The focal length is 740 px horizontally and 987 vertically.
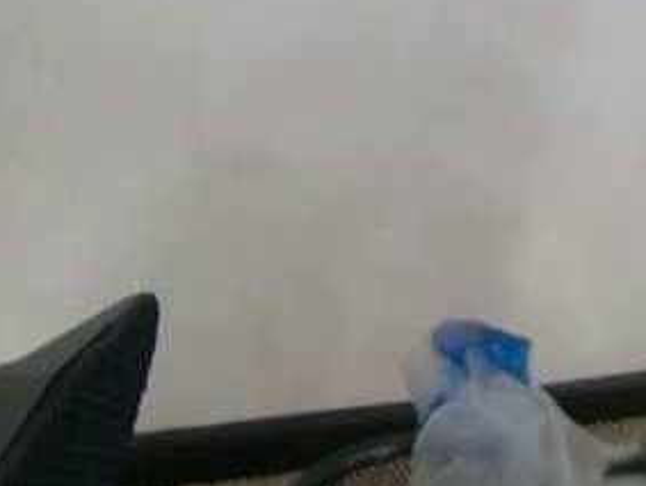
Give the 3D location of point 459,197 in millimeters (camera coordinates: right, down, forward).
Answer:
(100, -24, 532)

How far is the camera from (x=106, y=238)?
0.47 m

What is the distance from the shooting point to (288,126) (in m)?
0.46

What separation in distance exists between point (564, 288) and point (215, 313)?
29.5 cm

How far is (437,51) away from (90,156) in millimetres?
210

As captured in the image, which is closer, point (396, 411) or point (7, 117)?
point (7, 117)

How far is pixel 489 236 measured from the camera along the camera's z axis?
56.1 centimetres

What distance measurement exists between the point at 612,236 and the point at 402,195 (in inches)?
8.02

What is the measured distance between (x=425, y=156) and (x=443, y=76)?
0.05 meters

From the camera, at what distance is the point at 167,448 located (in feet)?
1.91

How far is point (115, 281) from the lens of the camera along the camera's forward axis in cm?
49.2

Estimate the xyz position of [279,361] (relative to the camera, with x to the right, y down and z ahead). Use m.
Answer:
(-0.031, 0.069, 0.572)

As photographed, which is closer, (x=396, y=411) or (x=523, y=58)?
(x=523, y=58)

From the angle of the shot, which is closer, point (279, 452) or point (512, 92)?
point (512, 92)

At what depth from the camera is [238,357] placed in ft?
1.83

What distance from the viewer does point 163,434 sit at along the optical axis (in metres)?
0.58

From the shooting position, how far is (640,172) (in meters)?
0.57

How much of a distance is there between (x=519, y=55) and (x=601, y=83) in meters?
0.07

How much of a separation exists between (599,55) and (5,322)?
0.41m

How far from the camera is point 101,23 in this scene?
1.318 feet

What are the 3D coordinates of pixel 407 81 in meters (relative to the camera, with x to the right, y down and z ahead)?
(0.054, -0.075, 0.468)
